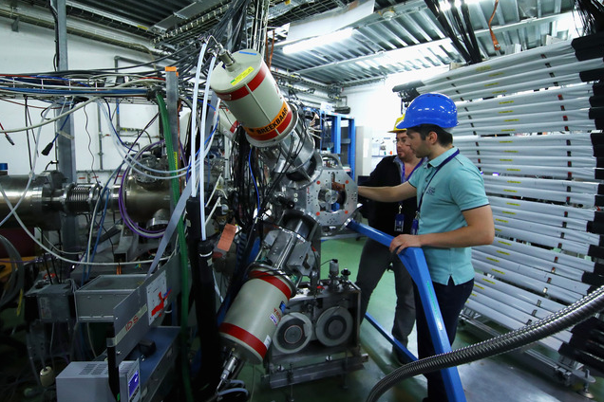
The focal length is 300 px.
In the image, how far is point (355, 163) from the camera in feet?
19.5

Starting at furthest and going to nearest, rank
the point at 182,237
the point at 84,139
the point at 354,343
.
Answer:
the point at 84,139
the point at 354,343
the point at 182,237

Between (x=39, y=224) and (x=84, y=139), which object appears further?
(x=84, y=139)

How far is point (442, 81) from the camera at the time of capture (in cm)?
246

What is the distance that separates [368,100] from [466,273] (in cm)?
628

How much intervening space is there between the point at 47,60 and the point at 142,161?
3748 millimetres

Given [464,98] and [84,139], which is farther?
[84,139]

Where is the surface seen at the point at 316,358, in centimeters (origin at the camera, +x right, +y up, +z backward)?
(11, -113, -214)

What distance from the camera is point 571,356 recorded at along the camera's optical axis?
1778mm

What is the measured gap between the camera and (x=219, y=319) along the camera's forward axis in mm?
1437

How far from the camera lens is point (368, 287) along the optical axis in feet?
7.14

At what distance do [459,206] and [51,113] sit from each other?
3.94 meters

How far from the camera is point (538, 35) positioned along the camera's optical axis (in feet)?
12.2

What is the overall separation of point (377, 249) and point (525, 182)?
1197 mm

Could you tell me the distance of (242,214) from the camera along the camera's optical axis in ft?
5.46

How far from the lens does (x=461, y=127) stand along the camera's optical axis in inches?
98.6

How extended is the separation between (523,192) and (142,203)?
2509 millimetres

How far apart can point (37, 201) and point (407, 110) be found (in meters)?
1.90

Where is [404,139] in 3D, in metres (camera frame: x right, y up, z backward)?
(0.71, 0.42, -2.05)

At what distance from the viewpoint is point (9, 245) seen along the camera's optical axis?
6.10 feet

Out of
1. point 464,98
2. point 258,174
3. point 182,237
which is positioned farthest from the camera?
point 464,98

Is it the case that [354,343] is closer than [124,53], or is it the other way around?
[354,343]

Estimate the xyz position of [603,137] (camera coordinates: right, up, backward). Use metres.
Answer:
(1.79, 0.37, -1.68)
